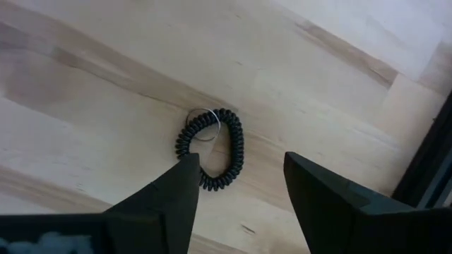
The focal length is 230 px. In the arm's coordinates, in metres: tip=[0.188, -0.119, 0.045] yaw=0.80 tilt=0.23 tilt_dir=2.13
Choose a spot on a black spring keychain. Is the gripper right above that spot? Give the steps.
Black spring keychain: at (210, 147)
Going straight down, the gripper lands at: (235, 141)
Error right in the image ≈ -0.017 m
Error up in the image ≈ -0.005 m
Image right, in the arm's axes = (cos(yaw), sin(yaw)) = (cos(0.80), sin(0.80)) = (0.697, 0.717)
Image up, in the arm's axes = (-sin(yaw), cos(yaw)) = (-0.717, 0.697)
Move = error right · image right + error up · image up = -0.017 · (0.697, 0.717) + (-0.005) · (-0.717, 0.697) = (-0.008, -0.016) m
Target = tip + move = (0.188, -0.119) + (-0.008, -0.016) = (0.180, -0.135) m
Length of the move = √((-0.008)² + (-0.016)²) = 0.018 m
Lined up (within 0.02 m)? 0.018 < 0.02, so yes
